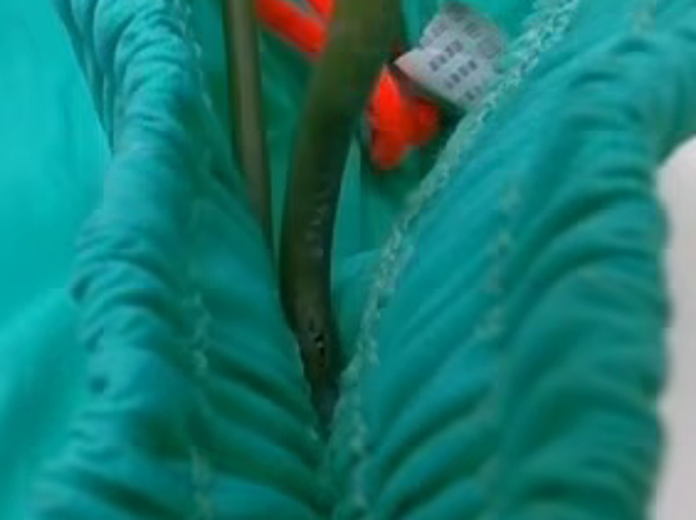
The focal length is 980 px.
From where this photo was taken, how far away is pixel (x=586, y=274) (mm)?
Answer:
78 millimeters.
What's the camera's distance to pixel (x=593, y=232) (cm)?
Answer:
7.8 centimeters.
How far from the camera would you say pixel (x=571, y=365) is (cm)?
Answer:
7.6 centimeters.
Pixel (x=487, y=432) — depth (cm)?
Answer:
7.5 centimeters.
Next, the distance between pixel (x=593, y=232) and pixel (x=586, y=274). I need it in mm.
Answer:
3 millimeters.
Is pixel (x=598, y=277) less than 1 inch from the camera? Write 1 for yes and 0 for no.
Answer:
0
